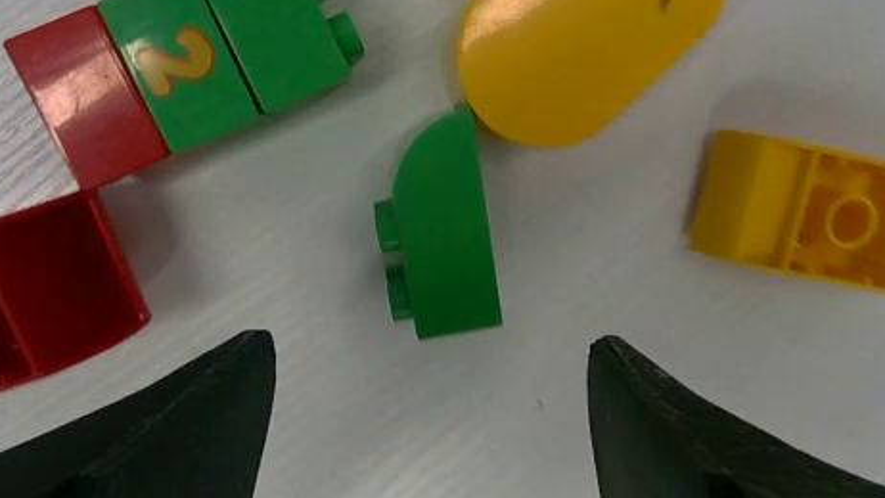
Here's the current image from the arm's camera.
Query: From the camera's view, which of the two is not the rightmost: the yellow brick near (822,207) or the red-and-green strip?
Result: the red-and-green strip
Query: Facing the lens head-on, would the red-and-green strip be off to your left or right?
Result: right
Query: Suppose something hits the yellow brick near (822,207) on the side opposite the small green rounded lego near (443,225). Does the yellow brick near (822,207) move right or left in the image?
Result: left
